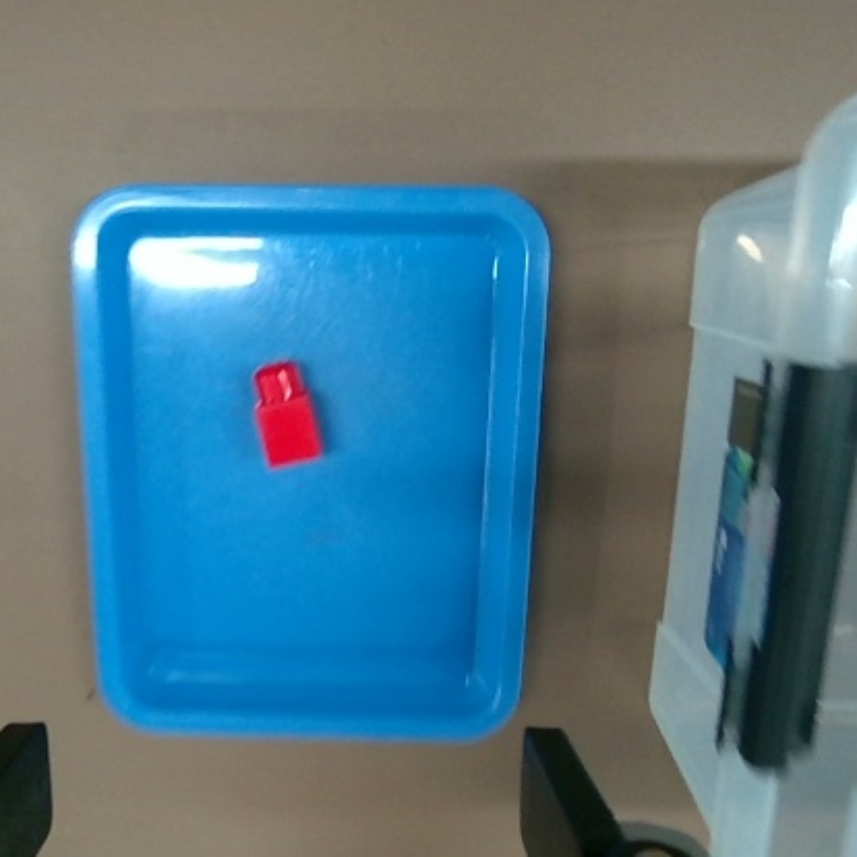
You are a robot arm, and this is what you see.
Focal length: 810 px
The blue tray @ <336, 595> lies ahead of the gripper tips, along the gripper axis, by 351 millimeters.
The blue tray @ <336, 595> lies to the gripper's right.
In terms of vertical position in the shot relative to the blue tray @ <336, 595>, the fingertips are further down.
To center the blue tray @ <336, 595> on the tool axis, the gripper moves 10 millimeters to the right and 49 millimeters down.
